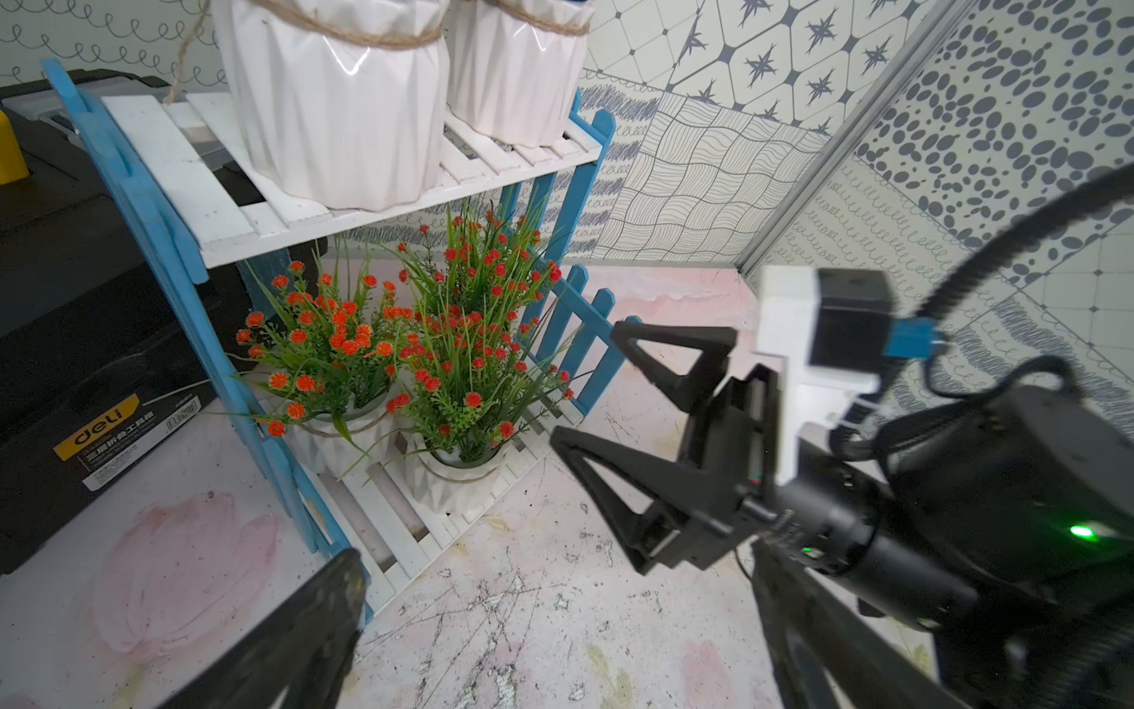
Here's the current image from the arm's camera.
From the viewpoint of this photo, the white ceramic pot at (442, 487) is 33.5 centimetres away.
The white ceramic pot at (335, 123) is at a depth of 15.3 centimetres.
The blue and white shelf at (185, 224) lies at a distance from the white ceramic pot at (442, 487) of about 24.4 centimetres.
